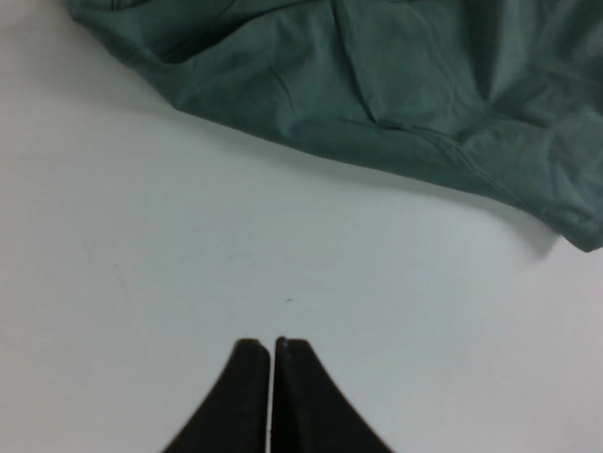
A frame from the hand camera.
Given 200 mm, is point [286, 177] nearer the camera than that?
nope
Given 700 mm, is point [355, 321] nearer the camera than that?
yep
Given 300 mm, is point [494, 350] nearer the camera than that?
nope
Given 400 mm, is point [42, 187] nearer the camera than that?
yep
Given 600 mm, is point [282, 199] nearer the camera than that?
yep
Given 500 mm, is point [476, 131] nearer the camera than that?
yep
